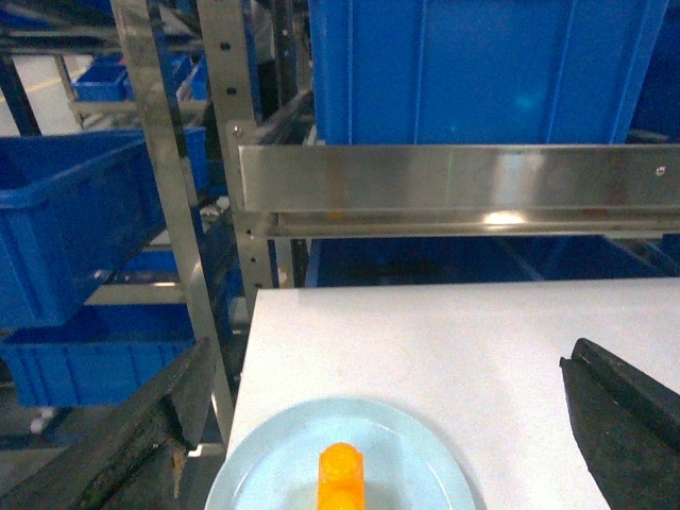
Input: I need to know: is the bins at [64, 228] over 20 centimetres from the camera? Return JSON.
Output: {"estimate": true}
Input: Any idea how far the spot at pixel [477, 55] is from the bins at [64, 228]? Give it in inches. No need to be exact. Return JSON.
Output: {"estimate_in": 20}
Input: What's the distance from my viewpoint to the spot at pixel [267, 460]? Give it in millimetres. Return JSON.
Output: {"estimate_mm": 332}
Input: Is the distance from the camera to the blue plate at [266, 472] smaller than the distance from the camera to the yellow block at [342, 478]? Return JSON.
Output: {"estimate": false}
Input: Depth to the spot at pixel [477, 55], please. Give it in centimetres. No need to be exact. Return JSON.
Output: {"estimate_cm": 39}
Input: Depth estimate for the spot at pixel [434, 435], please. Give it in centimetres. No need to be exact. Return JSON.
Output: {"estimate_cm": 33}
